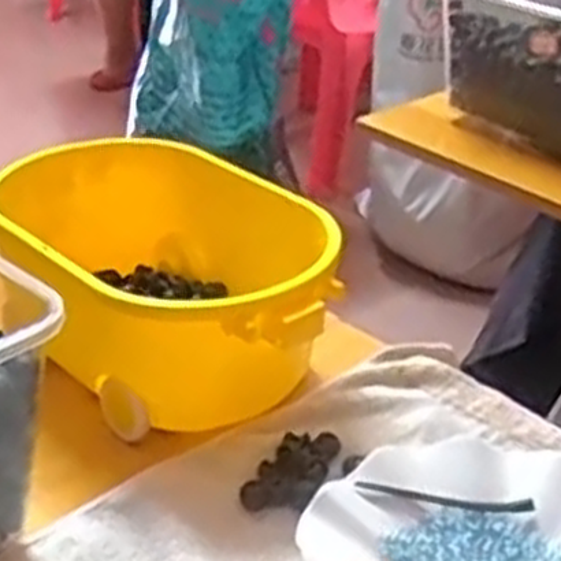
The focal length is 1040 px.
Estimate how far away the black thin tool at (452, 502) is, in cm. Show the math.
Edge pixels: (357, 487), (534, 506)
Physical size across the view ≈ 9.3 cm
Apparent size = √((534 − 357)² + (506 − 487)²) = 178 px
Distance from the camera = focal length × physical size / apparent size = 1040 × 9.3 / 178 = 54.3 cm
